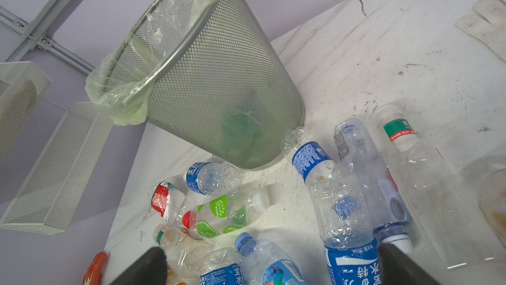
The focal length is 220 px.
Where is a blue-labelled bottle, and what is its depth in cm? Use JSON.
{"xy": [351, 273], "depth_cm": 24.4}
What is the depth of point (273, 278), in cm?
27.6
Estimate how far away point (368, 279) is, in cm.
24.0
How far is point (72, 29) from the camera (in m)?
0.67
